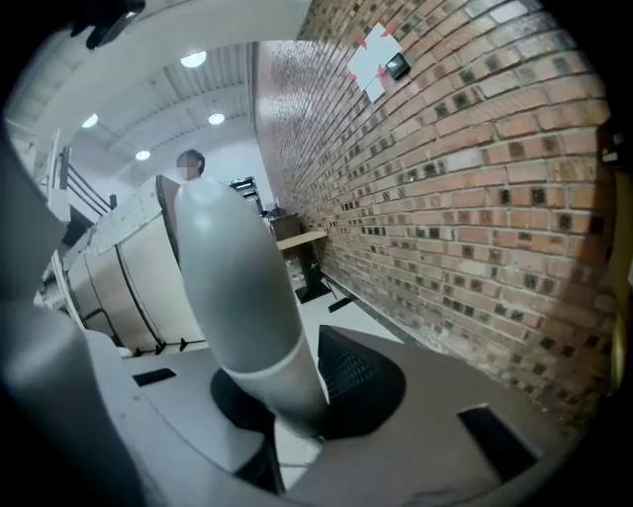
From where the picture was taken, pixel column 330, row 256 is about 64 in away.
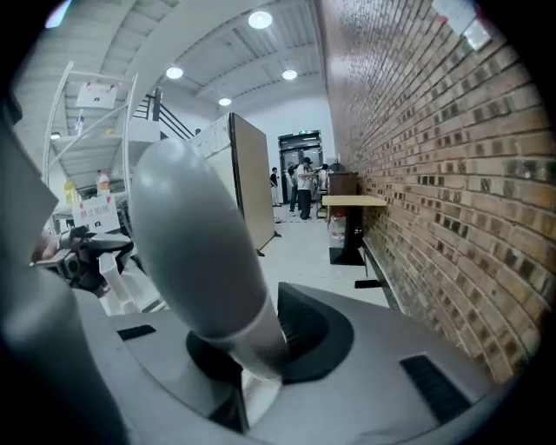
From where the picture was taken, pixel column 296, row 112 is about 182 in away.
